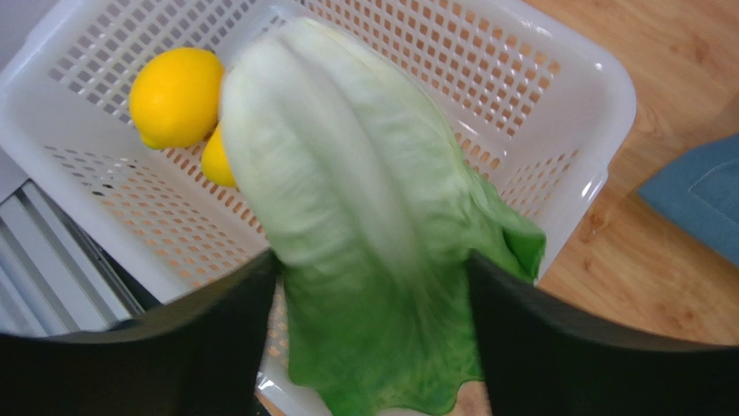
### Point to the cabbage.
(365, 226)

### need distance pixel (381, 21) to pixel (525, 123)
Round it.
13cm

### In the actual world, the basket at pixel (555, 95) is how far from pixel (498, 47)? Round it.
5cm

### What depth does the camera see pixel (507, 252) at? Round it.
15cm

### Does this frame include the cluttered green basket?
No

